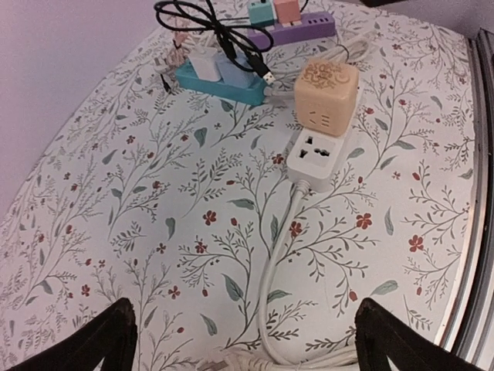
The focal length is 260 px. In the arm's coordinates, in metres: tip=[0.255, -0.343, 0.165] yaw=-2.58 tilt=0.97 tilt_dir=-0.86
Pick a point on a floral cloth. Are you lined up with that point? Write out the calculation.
Floral cloth: pixel (153, 204)
Going straight down, the gripper lands at: (281, 318)
Error right in the image ≈ -0.154 m
Error up in the image ≈ 0.134 m
Image right, in the arm's axes = (cos(yaw), sin(yaw)) = (cos(-2.58), sin(-2.58)) = (-0.846, -0.533)
Image up, in the arm's axes = (-sin(yaw), cos(yaw)) = (0.533, -0.846)
Move = error right × image right + error up × image up = -0.154 × (-0.846, -0.533) + 0.134 × (0.533, -0.846) = (0.202, -0.031) m
Goal = tip + move = (0.255, -0.343) + (0.202, -0.031) = (0.457, -0.374) m
Distance to move = √(0.202² + (-0.031)²) = 0.204 m
Lined up (within 0.02 m)? 0.204 ≥ 0.02, so no
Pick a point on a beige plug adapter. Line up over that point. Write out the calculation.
Beige plug adapter: pixel (326, 85)
Going straight down, the gripper lands at: (281, 318)
Error right in the image ≈ 0.065 m
Error up in the image ≈ 0.193 m
Image right, in the arm's axes = (cos(yaw), sin(yaw)) = (cos(-2.58), sin(-2.58)) = (-0.846, -0.533)
Image up, in the arm's axes = (-sin(yaw), cos(yaw)) = (0.533, -0.846)
Move = error right × image right + error up × image up = 0.065 × (-0.846, -0.533) + 0.193 × (0.533, -0.846) = (0.048, -0.198) m
Goal = tip + move = (0.255, -0.343) + (0.048, -0.198) = (0.303, -0.541) m
Distance to move = √(0.048² + (-0.198)²) = 0.204 m
Lined up already (within 0.02 m)? 0.204 ≥ 0.02, so no
